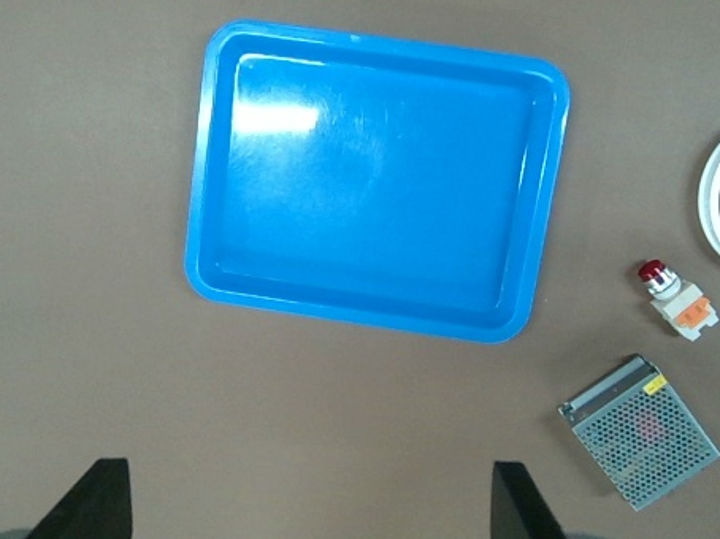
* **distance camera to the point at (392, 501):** 65 cm
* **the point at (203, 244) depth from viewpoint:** 59 cm
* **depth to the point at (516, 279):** 59 cm
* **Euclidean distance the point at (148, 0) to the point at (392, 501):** 56 cm
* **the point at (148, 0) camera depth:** 58 cm
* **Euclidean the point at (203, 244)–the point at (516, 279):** 30 cm
